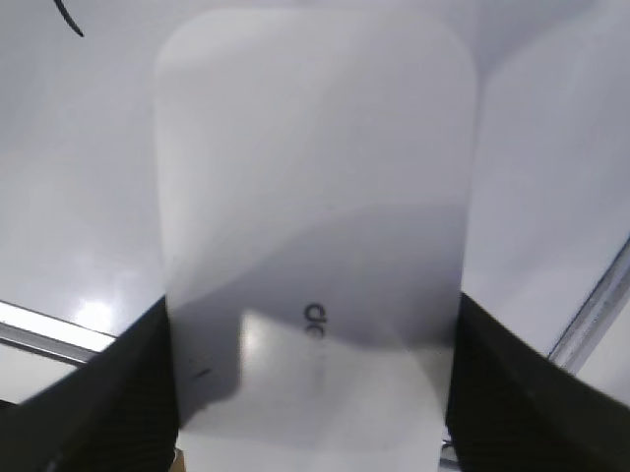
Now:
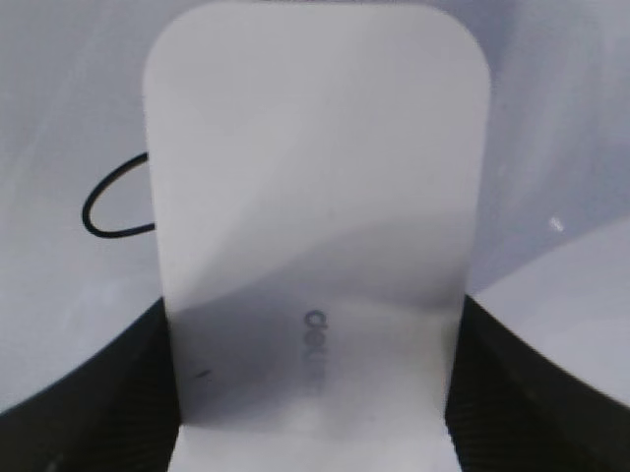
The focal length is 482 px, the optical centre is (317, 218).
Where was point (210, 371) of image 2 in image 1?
moved
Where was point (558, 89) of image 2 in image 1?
out of view
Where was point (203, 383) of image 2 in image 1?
moved
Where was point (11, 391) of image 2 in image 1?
out of view
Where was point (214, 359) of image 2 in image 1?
moved
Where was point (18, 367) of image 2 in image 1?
out of view
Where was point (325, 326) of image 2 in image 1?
moved
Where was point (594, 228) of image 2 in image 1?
out of view
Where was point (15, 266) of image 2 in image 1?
out of view
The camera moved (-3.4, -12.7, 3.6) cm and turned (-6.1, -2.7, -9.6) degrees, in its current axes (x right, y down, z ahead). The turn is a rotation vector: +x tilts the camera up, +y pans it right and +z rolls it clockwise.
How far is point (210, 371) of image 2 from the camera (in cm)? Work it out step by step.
Same point in image 1: it moved, so can't triangulate
Depth by eye ≈ 10.2 cm
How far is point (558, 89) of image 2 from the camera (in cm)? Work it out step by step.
Same point in image 1: out of view, so can't triangulate
Depth by eye ≈ 11.7 cm
